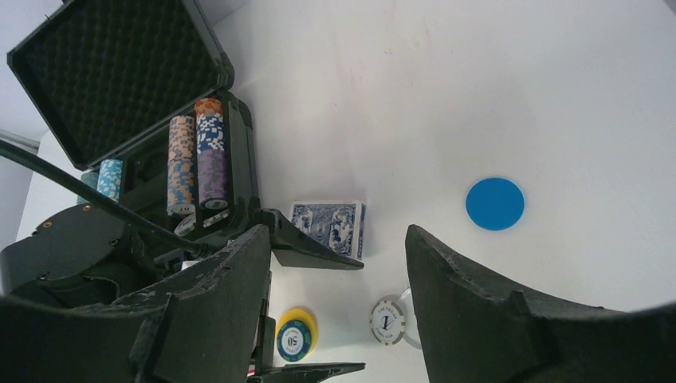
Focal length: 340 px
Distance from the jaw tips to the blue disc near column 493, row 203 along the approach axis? 11.1 cm
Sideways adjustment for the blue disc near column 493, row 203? right by 14.4 cm
